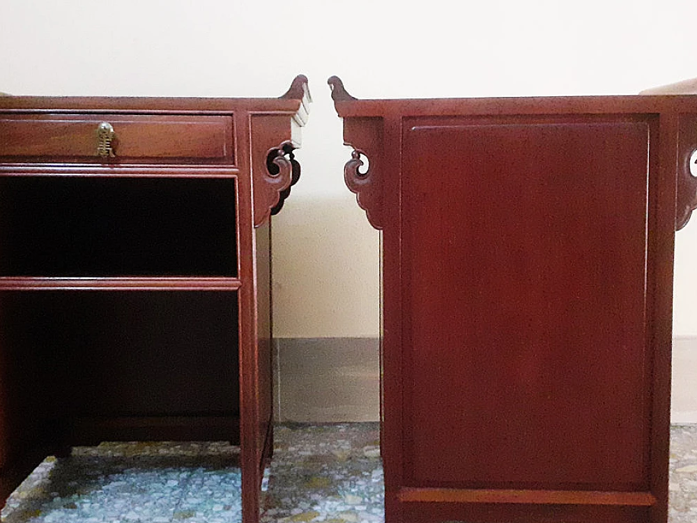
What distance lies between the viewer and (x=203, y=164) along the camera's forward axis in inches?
51.8

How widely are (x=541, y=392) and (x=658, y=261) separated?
1.05ft

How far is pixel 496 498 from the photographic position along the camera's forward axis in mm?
1377

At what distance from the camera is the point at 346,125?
4.34 feet

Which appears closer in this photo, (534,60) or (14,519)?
(14,519)

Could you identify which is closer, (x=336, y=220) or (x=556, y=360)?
(x=556, y=360)

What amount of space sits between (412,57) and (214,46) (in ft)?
1.79

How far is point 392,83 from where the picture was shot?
6.43ft

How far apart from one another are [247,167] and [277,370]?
884 millimetres

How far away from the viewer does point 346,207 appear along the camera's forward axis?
2.03 m

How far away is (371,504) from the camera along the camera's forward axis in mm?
1548

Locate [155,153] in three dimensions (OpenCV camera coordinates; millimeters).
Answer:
(-354, -199, 1306)

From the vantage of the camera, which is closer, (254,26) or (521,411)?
(521,411)

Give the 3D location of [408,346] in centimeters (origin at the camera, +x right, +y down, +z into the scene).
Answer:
(11, 16, 136)

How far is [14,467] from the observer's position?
4.86ft

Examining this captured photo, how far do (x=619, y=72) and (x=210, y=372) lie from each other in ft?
4.47

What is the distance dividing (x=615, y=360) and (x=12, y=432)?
1224mm

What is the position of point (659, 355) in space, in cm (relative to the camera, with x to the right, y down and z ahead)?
(57, 17, 134)

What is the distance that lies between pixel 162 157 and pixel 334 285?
839 mm

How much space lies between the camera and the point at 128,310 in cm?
181

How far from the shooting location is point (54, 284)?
4.34 feet
